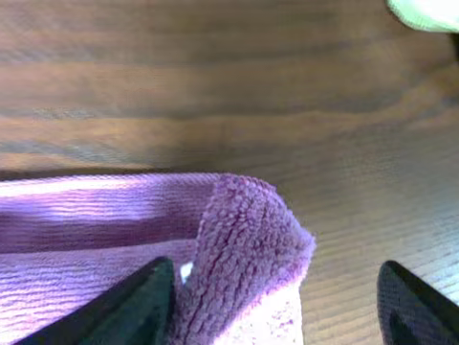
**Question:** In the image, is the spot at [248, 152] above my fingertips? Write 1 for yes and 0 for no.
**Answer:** 1

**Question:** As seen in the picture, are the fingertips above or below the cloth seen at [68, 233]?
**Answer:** below

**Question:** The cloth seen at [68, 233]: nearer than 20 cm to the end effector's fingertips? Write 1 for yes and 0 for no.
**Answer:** 1

